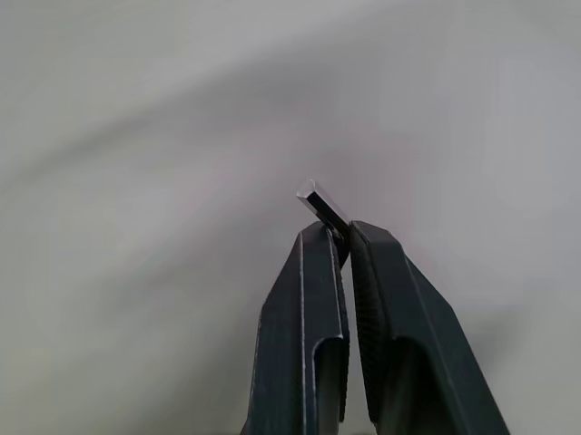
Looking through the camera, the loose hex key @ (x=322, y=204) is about 9.0 cm away.
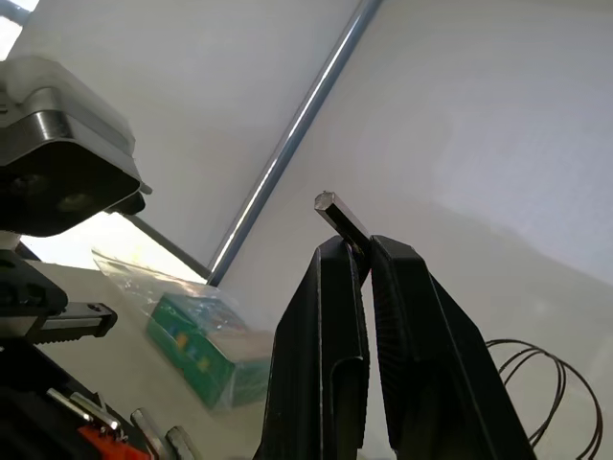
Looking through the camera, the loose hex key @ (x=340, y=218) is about 9.4 cm away.
